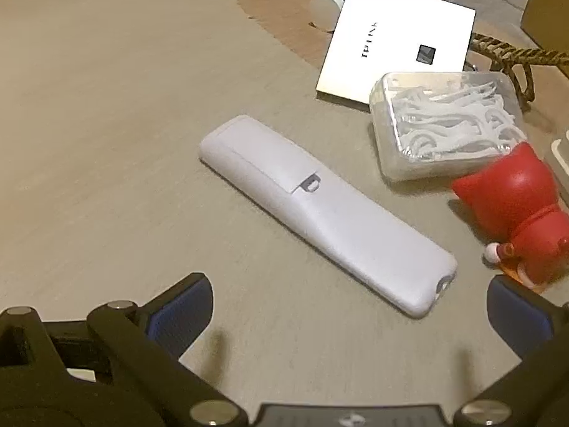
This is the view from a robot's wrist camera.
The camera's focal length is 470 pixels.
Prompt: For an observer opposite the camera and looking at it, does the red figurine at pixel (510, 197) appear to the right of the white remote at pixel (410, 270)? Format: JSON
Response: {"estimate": "no"}

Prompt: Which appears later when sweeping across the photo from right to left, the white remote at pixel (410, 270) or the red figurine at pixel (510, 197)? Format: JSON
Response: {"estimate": "the white remote"}

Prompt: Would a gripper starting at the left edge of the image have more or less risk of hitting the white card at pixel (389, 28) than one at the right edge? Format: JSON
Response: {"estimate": "less"}

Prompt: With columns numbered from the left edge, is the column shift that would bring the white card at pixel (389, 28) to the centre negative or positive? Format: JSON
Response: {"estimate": "negative"}

